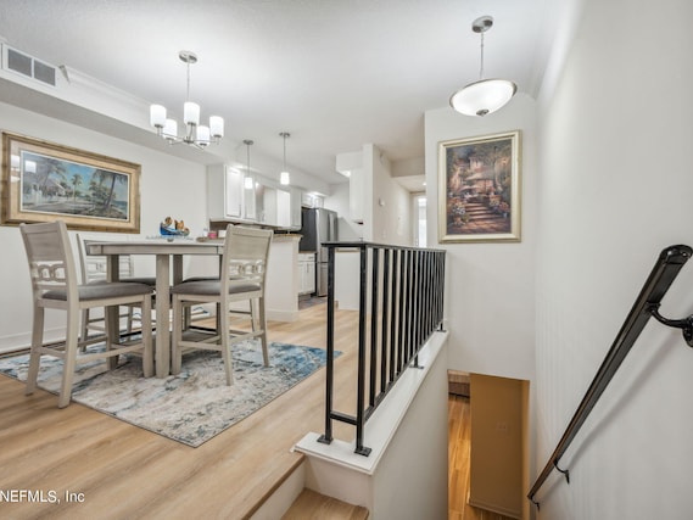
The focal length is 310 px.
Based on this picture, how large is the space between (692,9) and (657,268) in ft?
1.98

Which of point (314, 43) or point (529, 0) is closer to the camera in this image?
point (529, 0)

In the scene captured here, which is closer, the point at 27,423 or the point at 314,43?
the point at 27,423

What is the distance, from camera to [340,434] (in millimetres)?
1324

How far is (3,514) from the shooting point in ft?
2.93

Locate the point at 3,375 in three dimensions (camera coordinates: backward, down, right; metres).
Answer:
(-1.96, 0.74, -2.20)

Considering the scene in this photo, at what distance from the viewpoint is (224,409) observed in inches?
59.5

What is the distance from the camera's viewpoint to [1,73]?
2227mm

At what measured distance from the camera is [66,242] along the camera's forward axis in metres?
1.53

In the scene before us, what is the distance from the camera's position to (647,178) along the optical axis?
0.94 meters

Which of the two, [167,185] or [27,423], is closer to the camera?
[27,423]

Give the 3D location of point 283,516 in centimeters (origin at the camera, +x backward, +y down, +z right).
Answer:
(-107, 88, -22)

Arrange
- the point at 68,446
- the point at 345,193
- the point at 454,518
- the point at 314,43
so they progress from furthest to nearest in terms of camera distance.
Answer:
the point at 345,193, the point at 454,518, the point at 314,43, the point at 68,446

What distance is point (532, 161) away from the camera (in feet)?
9.67

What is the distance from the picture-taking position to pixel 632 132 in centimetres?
103

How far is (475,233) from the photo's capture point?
317cm

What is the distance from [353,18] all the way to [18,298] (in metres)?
3.56

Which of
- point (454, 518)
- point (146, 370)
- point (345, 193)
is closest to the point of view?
point (146, 370)

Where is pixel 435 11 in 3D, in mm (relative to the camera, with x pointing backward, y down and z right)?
(-2030, -1600, 568)

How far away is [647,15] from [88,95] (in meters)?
3.70

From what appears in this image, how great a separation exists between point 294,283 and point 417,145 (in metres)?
2.62

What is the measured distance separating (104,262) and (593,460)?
355 centimetres

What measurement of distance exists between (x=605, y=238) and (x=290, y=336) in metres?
2.50
